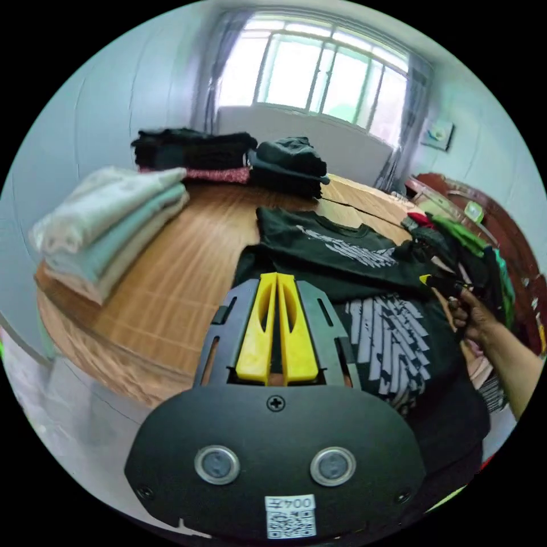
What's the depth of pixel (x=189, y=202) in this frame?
The camera is 49.5cm from pixel (x=189, y=202).

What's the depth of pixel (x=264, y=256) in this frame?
The camera is 32.8cm from pixel (x=264, y=256).

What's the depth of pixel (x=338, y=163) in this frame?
The camera is 190.4cm from pixel (x=338, y=163).

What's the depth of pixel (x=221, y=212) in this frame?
The camera is 46.4cm from pixel (x=221, y=212).

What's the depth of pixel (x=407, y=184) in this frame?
The camera is 152.8cm from pixel (x=407, y=184).

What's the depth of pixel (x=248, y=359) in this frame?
The camera is 6.5cm from pixel (x=248, y=359).

